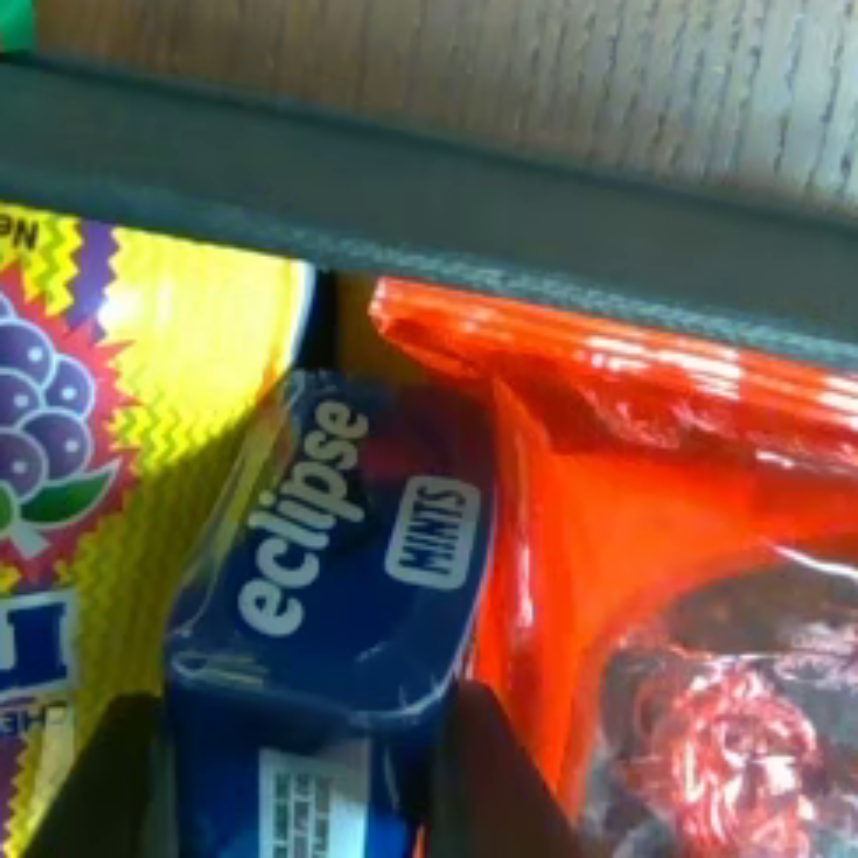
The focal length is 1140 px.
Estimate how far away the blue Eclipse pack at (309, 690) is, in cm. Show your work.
Physical span ≈ 1.9 cm
Edge pixels: (166, 660), (437, 717)
Apparent span = √((437 - 166)² + (717 - 660)²) = 277 px
Depth = focal length × physical span / apparent span = 1140 × 1.9 / 277 = 7.8 cm
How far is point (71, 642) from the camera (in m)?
0.102
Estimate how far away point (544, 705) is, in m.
0.109
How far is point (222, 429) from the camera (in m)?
0.106
